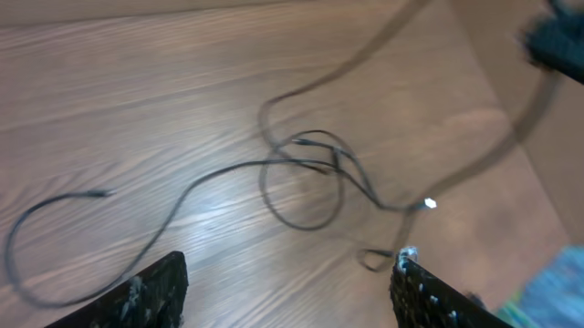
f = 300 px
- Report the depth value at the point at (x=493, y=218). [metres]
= 0.718
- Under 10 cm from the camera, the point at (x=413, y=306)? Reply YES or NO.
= YES.
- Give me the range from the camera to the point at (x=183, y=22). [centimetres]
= 56.4
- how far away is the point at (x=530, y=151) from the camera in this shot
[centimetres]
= 82.3
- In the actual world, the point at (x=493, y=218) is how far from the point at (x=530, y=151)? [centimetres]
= 26.6
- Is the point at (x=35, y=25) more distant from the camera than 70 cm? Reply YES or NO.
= NO.
